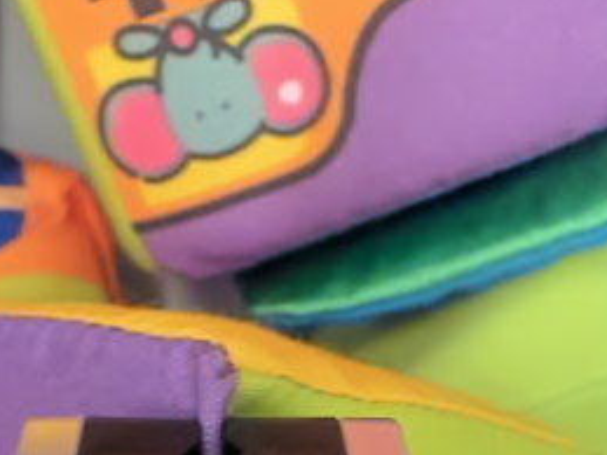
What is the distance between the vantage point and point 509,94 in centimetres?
15.5

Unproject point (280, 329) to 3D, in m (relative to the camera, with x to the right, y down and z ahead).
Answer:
(-0.004, 0.016, 0.192)

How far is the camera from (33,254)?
169 mm

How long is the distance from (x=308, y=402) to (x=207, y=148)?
0.119 feet

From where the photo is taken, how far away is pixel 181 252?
0.542ft

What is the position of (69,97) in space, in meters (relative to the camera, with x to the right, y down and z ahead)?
(-0.030, -0.017, 0.151)

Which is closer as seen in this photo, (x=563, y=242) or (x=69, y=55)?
(x=69, y=55)

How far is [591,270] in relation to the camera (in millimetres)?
172

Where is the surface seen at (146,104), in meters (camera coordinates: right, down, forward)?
(-0.020, -0.016, 0.151)

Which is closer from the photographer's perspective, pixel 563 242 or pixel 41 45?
pixel 41 45

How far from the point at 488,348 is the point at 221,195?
47 mm

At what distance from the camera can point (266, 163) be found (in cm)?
15.5

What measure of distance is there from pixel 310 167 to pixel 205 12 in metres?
0.03

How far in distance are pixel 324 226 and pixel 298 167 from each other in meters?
0.01

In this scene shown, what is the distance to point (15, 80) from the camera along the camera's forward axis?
23.0 cm

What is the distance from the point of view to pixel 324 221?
0.531ft

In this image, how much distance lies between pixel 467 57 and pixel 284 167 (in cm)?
2.7

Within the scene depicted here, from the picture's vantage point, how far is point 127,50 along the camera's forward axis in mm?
148

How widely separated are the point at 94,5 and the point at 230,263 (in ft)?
0.14

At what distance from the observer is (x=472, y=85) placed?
0.505 ft
